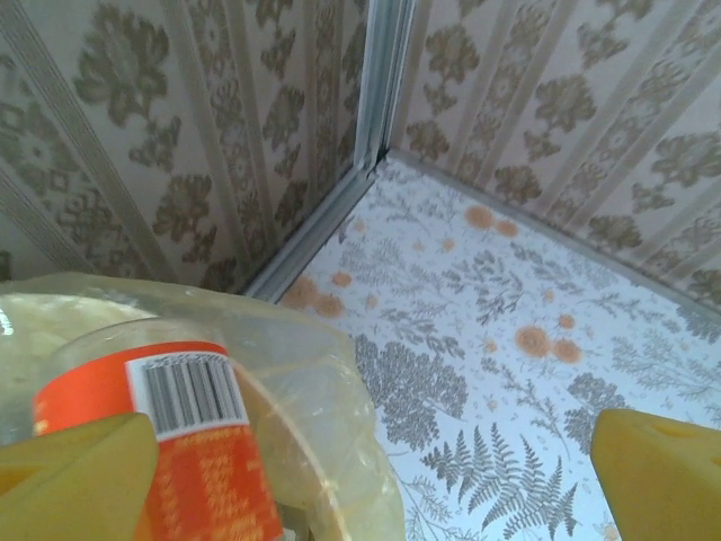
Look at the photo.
1. From this vantage point, how far off is the spot at pixel column 275, row 328?
Options: 182 mm | 95 mm
182 mm
2. How far apart are the spot at pixel column 250, row 188 and the spot at pixel column 665, row 461 in real space, point to point?
Options: 203 mm | 94 mm | 437 mm | 940 mm
437 mm
3. What's the straight distance from the spot at pixel column 514, row 83 over to the spot at pixel column 381, row 510?
Options: 325 mm | 488 mm | 734 mm | 1104 mm
488 mm
4. please estimate depth for the spot at pixel column 109, row 25
Options: 239 mm | 170 mm | 335 mm
239 mm
5. farther from camera: the spot at pixel column 514, row 83 or the spot at pixel column 381, row 510?
Options: the spot at pixel column 381, row 510 | the spot at pixel column 514, row 83
the spot at pixel column 514, row 83
6. Please tell me the depth of the spot at pixel column 665, row 461 as seen from the camera.
Options: 73 mm | 39 mm | 21 mm | 137 mm
73 mm
7. What depth does the camera see the spot at pixel column 532, row 472 at?
Options: 240 mm | 812 mm | 441 mm
441 mm
